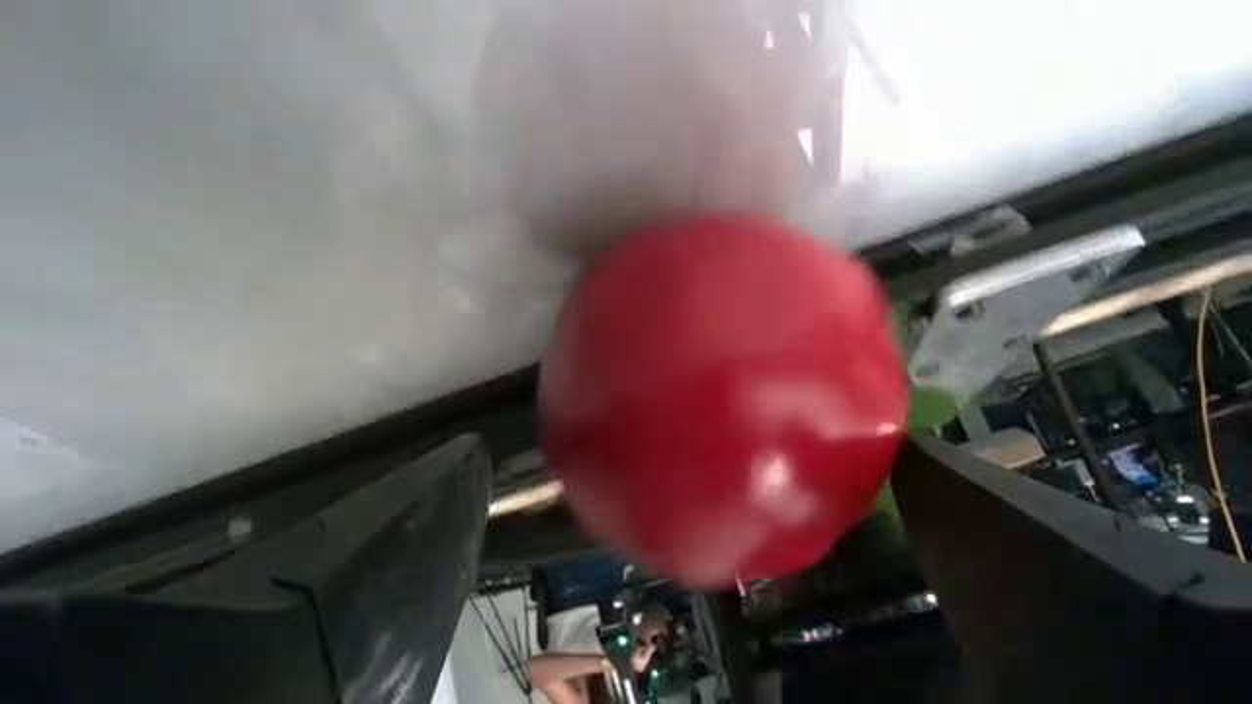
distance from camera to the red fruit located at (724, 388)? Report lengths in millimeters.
Roughly 95 millimeters.

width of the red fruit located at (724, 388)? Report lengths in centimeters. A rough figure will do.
Roughly 6 centimeters.

